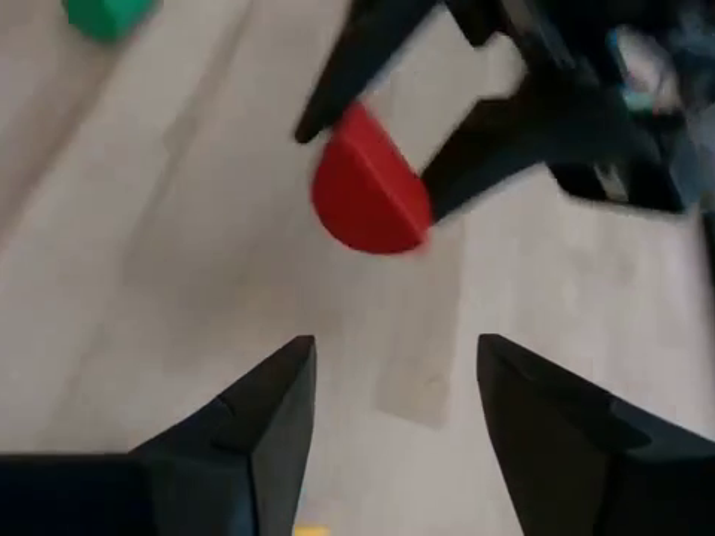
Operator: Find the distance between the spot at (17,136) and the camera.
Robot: 0.216 m
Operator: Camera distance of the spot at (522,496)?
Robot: 0.082 m
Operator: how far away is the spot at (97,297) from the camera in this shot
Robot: 0.210 m
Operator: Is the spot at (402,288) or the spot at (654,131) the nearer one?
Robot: the spot at (654,131)
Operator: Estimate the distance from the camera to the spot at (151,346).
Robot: 0.215 m
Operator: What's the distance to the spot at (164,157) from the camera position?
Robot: 0.249 m
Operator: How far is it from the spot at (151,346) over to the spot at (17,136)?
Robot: 0.114 m
